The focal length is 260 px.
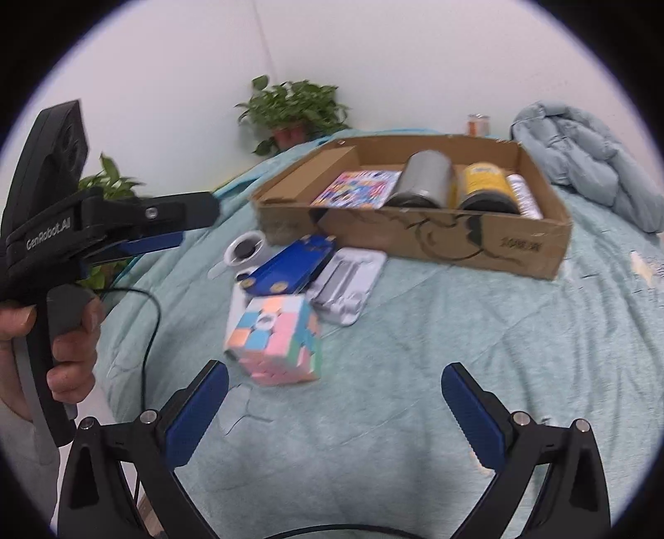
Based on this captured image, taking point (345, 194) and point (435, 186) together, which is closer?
point (435, 186)

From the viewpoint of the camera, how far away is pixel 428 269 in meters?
0.268

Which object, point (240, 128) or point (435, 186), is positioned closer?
point (435, 186)

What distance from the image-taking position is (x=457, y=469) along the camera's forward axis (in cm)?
11.7

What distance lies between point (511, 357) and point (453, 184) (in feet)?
0.721

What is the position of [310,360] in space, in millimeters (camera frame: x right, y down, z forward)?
(-20, 63, 193)

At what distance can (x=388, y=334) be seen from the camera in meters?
0.218

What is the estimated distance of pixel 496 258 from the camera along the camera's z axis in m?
0.227

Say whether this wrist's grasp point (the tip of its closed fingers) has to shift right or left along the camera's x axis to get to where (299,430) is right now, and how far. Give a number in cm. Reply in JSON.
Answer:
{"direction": "left", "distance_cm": 2.9}

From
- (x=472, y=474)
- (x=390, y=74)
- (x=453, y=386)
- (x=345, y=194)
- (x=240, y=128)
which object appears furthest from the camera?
(x=240, y=128)

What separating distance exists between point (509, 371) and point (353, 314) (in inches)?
5.89

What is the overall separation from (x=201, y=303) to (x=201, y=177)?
0.761 meters

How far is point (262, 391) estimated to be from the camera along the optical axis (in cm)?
19.8

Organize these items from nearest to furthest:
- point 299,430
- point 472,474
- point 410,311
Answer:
point 472,474 → point 299,430 → point 410,311

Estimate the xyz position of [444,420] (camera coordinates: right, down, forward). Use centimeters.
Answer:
(7.5, 9.7, 14.7)

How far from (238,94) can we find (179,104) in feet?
0.953

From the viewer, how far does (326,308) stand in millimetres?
234

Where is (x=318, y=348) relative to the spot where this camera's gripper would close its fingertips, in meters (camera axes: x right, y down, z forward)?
(-0.017, 0.022, 0.085)

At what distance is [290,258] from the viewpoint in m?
0.276

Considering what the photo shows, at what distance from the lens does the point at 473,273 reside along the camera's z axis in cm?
24.6

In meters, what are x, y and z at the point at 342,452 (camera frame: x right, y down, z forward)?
(0.004, 0.118, 0.147)

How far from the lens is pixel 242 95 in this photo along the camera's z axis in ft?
2.739

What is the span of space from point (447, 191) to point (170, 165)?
35.47 inches

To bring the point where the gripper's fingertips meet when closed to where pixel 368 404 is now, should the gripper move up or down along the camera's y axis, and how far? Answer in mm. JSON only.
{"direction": "down", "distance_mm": 55}

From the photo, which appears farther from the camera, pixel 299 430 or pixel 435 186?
pixel 435 186

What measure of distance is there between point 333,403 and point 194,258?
1.245 ft

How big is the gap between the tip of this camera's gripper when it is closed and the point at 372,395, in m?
0.074
